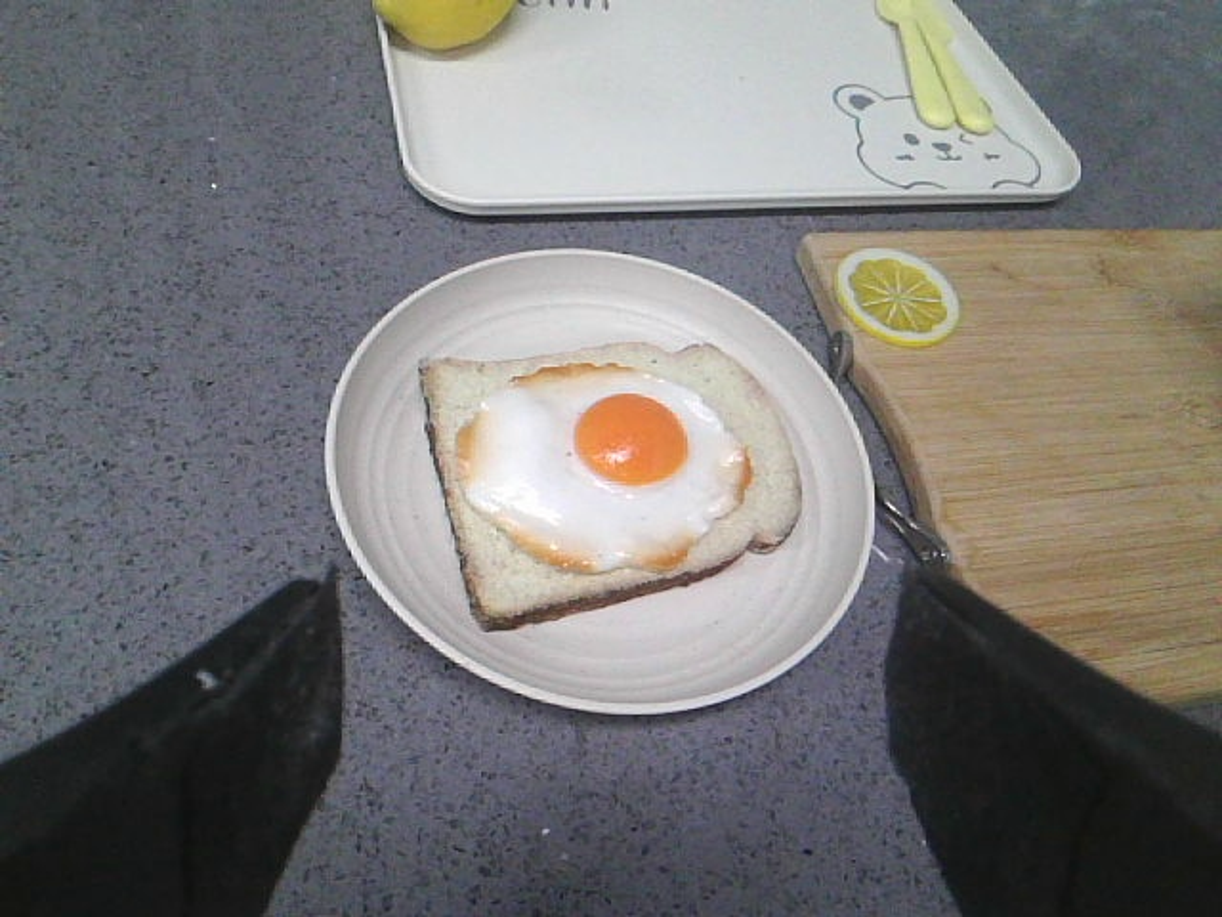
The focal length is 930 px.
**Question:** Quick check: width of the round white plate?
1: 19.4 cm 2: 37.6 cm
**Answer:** 1

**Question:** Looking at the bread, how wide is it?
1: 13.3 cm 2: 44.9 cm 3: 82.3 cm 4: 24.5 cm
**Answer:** 1

